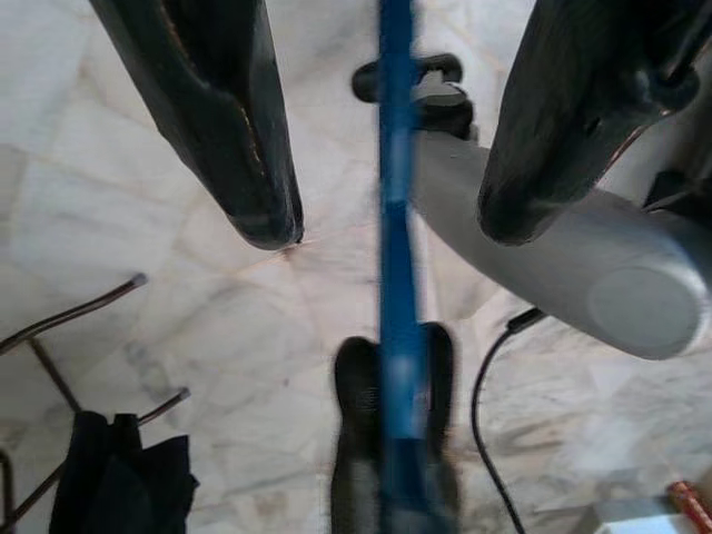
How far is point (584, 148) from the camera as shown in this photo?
6.6 cm

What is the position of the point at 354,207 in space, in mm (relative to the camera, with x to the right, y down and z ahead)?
(-5, -138, 884)

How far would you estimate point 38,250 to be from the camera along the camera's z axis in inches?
34.91

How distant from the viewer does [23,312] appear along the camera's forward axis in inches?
37.59

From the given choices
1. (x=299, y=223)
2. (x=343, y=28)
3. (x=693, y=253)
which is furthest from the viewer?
(x=343, y=28)

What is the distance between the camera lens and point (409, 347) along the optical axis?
9.1 cm

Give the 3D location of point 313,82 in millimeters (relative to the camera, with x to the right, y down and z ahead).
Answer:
(-72, -321, 730)

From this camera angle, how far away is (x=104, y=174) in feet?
2.627

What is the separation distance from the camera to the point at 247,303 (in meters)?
1.003

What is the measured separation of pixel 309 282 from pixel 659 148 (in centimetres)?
78.7

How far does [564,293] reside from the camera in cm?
27.5

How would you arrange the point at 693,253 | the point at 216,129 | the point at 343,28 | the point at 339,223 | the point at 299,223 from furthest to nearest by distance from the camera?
the point at 339,223, the point at 343,28, the point at 693,253, the point at 299,223, the point at 216,129

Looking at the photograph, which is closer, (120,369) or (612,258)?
(612,258)

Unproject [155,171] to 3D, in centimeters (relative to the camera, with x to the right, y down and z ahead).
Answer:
(-36.9, -19.2, 80.7)

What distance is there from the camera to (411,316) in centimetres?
9.1

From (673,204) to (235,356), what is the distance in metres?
0.998

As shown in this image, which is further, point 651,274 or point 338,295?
point 338,295

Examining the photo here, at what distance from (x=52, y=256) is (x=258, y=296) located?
16.54 inches

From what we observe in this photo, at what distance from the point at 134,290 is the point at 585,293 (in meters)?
0.920

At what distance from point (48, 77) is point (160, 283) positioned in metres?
0.421

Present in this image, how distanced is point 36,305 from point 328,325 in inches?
25.16

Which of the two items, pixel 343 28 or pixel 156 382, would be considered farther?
pixel 156 382

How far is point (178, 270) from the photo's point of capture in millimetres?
934
